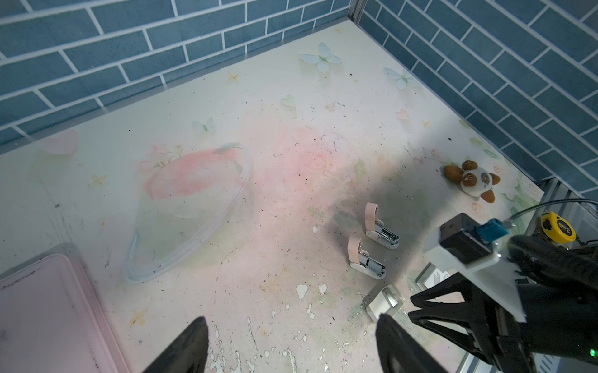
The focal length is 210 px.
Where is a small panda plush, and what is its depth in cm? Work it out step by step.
Pixel: (476, 180)
Edges: (464, 192), (479, 167)
Size in pixels = √((479 - 464)² + (192 - 167)²) = 29 px
Real size ≈ 6.1 cm
Distance = focal length · real size / size in pixels = 210 · 6.1 / 29 = 44.2 cm
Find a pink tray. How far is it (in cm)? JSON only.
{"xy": [57, 336], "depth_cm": 24.4}
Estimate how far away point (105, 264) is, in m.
0.303
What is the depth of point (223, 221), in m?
0.355
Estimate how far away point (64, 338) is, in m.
0.244
